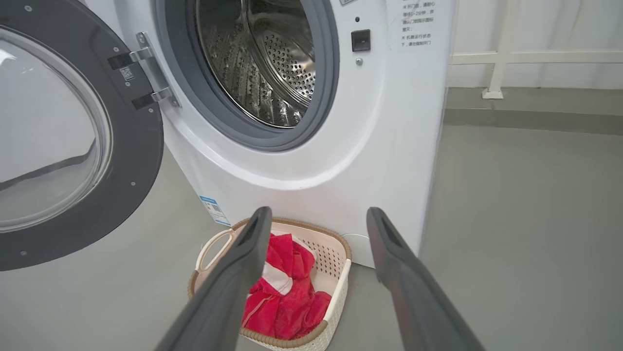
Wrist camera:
Q: Which one is farther, camera-wise: the spot at (109, 211) or the spot at (529, 99)?
A: The spot at (529, 99)
Q: Which one is farther, camera-wise: the spot at (141, 70) or the spot at (422, 111)?
A: The spot at (141, 70)
Q: Which one is farther, camera-wise: the spot at (522, 260) or the spot at (225, 228)?
A: The spot at (225, 228)
Q: I want to know how far the spot at (502, 77) is from the camera.
A: 884 millimeters
Q: Next, the distance between the spot at (109, 211) and the spot at (422, 111).
A: 563 millimeters
